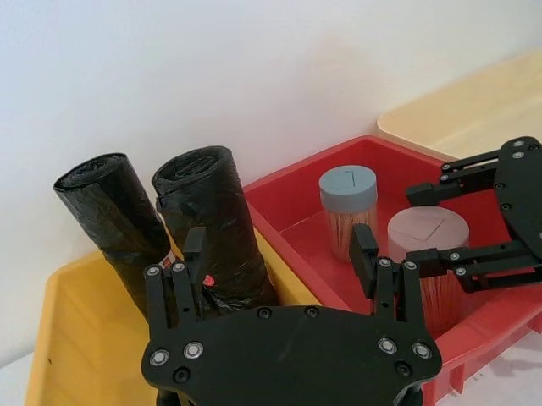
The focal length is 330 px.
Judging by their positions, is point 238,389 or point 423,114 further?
point 423,114

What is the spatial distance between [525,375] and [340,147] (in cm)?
26.9

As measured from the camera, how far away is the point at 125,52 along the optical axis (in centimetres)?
26.1

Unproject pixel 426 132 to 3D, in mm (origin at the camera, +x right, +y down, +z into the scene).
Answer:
(221, -102, 469)

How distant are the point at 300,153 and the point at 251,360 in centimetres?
30.8

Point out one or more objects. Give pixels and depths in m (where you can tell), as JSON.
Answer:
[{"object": "garbage bag", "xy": [207, 223]}, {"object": "yellow bin", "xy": [51, 339], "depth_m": 0.235}]

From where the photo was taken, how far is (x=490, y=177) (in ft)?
0.621

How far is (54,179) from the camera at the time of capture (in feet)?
0.899

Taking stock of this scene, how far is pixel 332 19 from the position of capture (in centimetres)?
34.8

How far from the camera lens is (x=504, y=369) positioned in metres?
0.234

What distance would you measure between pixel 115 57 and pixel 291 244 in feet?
0.797

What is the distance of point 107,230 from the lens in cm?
21.9

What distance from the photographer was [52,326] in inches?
9.68

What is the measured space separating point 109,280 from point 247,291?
0.554 feet

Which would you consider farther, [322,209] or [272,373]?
[322,209]

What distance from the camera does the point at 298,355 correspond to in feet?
0.319

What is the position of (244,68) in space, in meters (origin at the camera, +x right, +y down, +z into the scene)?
(-0.025, -0.129, 0.317)

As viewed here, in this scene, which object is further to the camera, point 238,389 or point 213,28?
point 213,28
